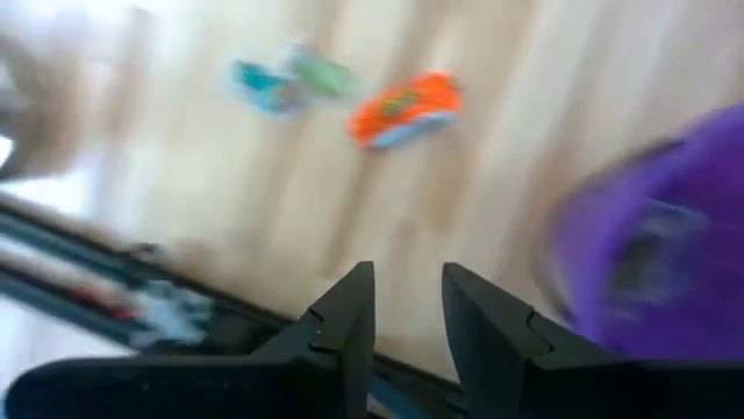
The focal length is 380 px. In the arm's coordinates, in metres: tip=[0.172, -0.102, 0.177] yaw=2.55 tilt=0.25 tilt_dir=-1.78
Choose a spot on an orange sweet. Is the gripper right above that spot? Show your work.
Orange sweet: at (405, 109)
Spot straight below the gripper: (412, 209)
Error right in the picture ≈ -0.005 m
Error up in the picture ≈ 0.072 m
Picture right, in the arm's axes = (cos(yaw), sin(yaw)) = (cos(2.55), sin(2.55)) = (-0.830, 0.558)
Picture up, in the arm's axes = (-sin(yaw), cos(yaw)) = (-0.558, -0.830)
Move = error right × picture right + error up × picture up = -0.005 × (-0.830, 0.558) + 0.072 × (-0.558, -0.830) = (-0.036, -0.063) m
Target = tip + move = (0.172, -0.102) + (-0.036, -0.063) = (0.136, -0.165) m
Distance to move = √((-0.036)² + (-0.063)²) = 0.073 m
Lined up (within 0.02 m)? 0.073 ≥ 0.02, so no
